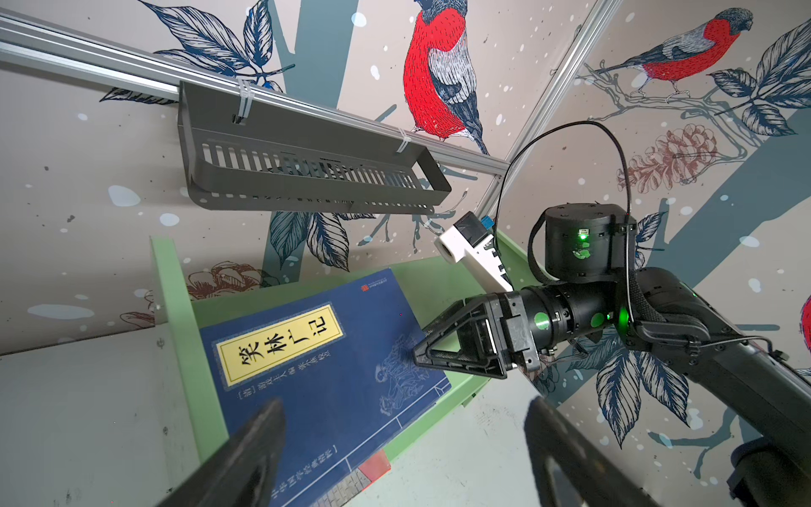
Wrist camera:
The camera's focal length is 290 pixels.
1. From fingertips to the yellow label at <257, 351>, what's the distance? A rough figure will do.
about 17 cm
